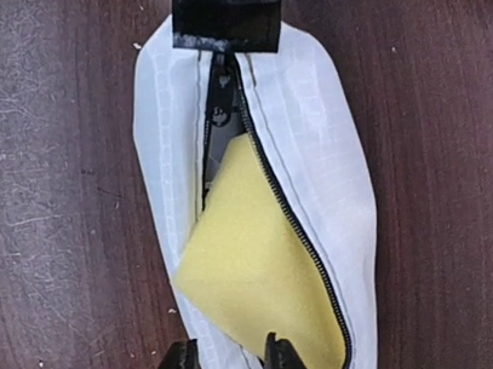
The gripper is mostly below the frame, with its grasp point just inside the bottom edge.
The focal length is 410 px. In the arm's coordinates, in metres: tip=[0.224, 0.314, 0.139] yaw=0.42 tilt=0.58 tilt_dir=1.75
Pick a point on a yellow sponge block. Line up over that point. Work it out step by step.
Yellow sponge block: pixel (247, 272)
Going straight down, the gripper lands at: (218, 328)
Gap right in the image ≈ 0.006 m
Gap up in the image ≈ 0.019 m
Image right, in the arm's axes = (cos(yaw), sin(yaw)) = (cos(0.42), sin(0.42)) = (0.913, 0.408)
Image up, in the arm's axes = (-sin(yaw), cos(yaw)) = (-0.408, 0.913)
Move = gap right × image right + gap up × image up = 0.006 × (0.913, 0.408) + 0.019 × (-0.408, 0.913) = (-0.002, 0.020) m
New position = tip + move = (0.224, 0.314) + (-0.002, 0.020) = (0.222, 0.334) m
Length of the move = √((-0.002)² + 0.020²) = 0.02010 m
Lined up before moving (within 0.02 m)? 0.02010 ≥ 0.02, so no
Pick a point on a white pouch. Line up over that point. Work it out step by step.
White pouch: pixel (296, 110)
Going straight down, the gripper lands at: (218, 328)
Gap right in the image ≈ 0.023 m
Gap up in the image ≈ 0.067 m
Image right, in the arm's axes = (cos(yaw), sin(yaw)) = (cos(0.42), sin(0.42)) = (0.913, 0.408)
Image up, in the arm's axes = (-sin(yaw), cos(yaw)) = (-0.408, 0.913)
Move = gap right × image right + gap up × image up = 0.023 × (0.913, 0.408) + 0.067 × (-0.408, 0.913) = (-0.006, 0.071) m
New position = tip + move = (0.224, 0.314) + (-0.006, 0.071) = (0.218, 0.385) m
Length of the move = √((-0.006)² + 0.071²) = 0.071 m
Lined up before moving (within 0.02 m)? 0.071 ≥ 0.02, so no
